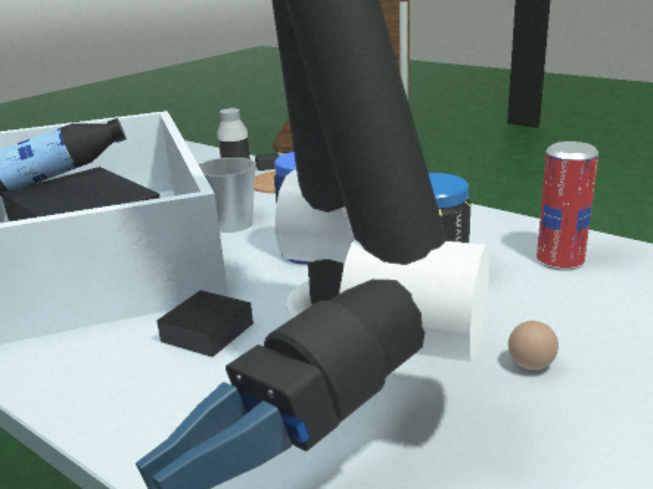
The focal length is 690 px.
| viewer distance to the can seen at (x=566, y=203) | 73.1 centimetres |
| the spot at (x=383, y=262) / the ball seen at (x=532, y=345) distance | 18.5 centimetres |
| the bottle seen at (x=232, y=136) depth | 107.9 centimetres |
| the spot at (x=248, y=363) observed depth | 43.2 centimetres |
